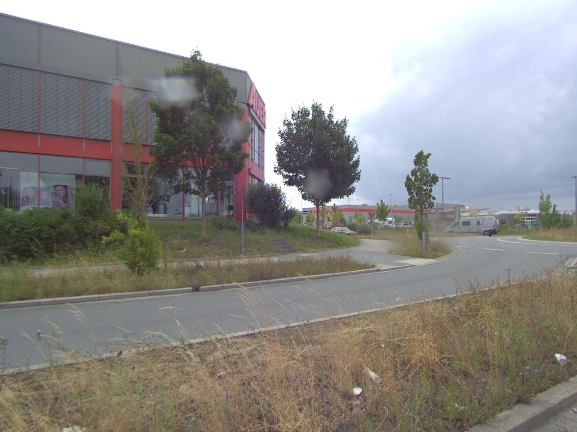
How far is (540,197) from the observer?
58.9 m

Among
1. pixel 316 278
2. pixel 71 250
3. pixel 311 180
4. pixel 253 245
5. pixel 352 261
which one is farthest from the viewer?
pixel 311 180

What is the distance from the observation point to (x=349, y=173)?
2180 cm

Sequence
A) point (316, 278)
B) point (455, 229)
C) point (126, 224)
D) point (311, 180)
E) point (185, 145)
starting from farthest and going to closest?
point (455, 229) → point (311, 180) → point (185, 145) → point (316, 278) → point (126, 224)

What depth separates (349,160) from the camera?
2139cm

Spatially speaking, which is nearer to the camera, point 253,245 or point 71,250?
point 71,250

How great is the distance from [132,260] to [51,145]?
1483cm

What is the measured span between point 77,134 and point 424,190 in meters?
22.2

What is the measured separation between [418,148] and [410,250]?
384 inches

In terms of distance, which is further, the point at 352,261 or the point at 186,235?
the point at 186,235

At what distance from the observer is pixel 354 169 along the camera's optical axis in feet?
71.9

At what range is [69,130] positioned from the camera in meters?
20.2

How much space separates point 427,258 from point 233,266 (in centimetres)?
897

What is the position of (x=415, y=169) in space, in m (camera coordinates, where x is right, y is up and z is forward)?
(8.57, 3.02, 24.42)

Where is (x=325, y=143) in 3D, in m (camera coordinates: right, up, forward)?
(2.10, 3.93, 20.14)

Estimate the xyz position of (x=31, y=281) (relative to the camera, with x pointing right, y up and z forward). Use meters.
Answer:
(-6.40, -1.56, 8.59)

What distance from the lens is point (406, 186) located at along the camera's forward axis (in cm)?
2467

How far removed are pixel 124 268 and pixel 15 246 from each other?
625cm

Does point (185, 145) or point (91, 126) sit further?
point (91, 126)

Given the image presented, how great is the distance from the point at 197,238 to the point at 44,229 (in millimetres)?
6414

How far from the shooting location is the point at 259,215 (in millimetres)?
23955

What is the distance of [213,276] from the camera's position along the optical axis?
957 cm

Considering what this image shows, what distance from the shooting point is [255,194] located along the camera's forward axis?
77.9 ft
